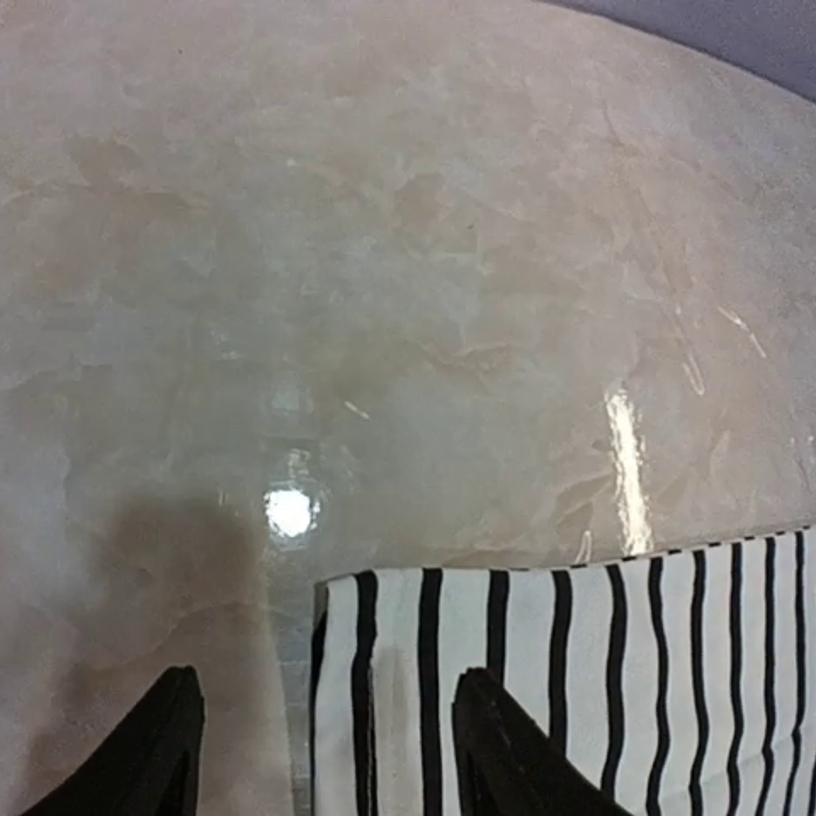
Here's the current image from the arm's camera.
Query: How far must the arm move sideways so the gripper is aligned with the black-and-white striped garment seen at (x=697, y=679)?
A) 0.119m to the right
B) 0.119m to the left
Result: A
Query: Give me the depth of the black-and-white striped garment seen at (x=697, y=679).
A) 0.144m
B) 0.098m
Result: A
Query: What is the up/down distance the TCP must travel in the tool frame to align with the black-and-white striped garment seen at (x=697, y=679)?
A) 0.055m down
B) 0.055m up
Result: A
